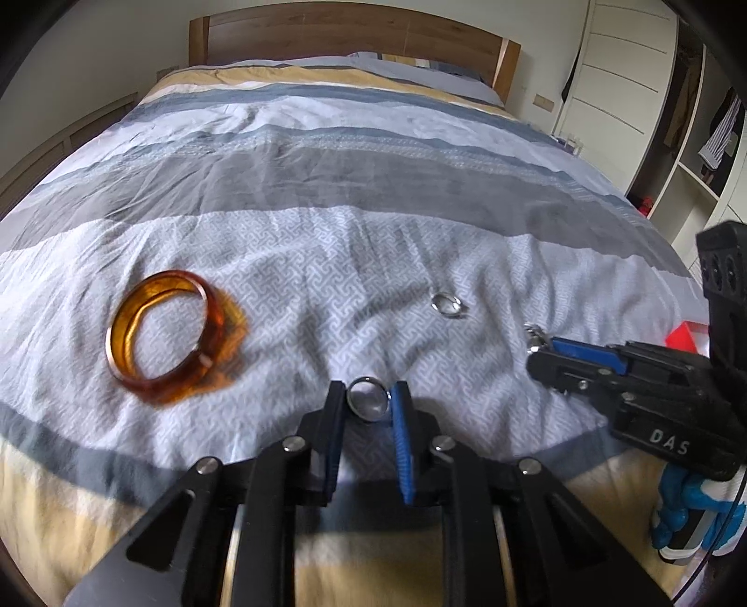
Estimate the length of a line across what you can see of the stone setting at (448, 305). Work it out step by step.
Physical span ≈ 2.1 cm
Opposite edges: (432, 297), (462, 312)
Apparent span = √((462 − 432)² + (312 − 297)²) = 34 px
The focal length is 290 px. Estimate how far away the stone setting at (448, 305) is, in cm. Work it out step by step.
Distance = focal length × physical span / apparent span = 290 × 2.1 / 34 = 17.9 cm
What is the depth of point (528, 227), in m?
0.248
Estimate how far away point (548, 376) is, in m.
0.133
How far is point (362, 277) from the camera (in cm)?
16.5
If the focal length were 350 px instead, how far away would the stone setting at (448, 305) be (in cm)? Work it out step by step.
Distance = focal length × physical span / apparent span = 350 × 2.1 / 34 = 21.6 cm
